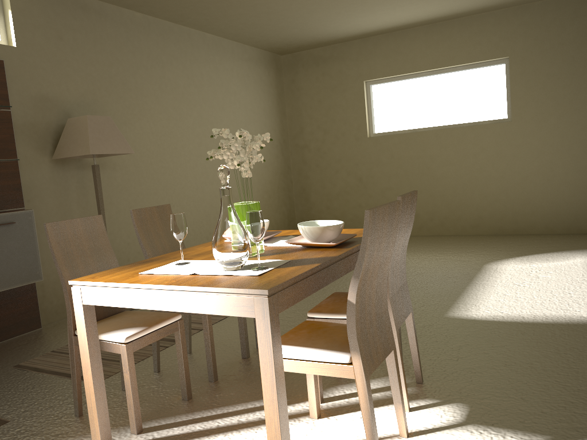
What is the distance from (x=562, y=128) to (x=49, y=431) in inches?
256

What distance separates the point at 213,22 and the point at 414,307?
4188 millimetres

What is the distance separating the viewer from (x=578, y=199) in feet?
21.4

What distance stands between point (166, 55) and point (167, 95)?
460 mm

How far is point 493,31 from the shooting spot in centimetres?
673

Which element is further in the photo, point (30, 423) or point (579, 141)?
point (579, 141)

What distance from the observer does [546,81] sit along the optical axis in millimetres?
6517

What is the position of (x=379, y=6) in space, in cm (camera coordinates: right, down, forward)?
(103, -255, 605)

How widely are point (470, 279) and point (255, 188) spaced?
3652mm

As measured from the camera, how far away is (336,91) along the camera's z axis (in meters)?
7.89

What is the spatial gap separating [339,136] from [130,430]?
617cm

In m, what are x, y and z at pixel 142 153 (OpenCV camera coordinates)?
(-1.64, -0.72, 5.51)

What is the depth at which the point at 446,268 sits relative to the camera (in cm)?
527

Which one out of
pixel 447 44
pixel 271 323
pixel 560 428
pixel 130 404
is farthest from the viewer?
pixel 447 44

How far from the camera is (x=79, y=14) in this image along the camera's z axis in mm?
4854

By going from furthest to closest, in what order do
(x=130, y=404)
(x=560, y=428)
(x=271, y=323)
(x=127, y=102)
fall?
(x=127, y=102) → (x=130, y=404) → (x=560, y=428) → (x=271, y=323)

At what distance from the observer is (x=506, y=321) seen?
3523 mm

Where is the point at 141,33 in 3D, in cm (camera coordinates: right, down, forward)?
(-166, -204, 555)

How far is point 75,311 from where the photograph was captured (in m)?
2.18

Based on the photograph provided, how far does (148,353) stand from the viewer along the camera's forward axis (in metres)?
3.49

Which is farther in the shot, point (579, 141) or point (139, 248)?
point (579, 141)

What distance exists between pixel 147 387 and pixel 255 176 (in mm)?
4827

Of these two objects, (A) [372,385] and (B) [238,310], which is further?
(A) [372,385]
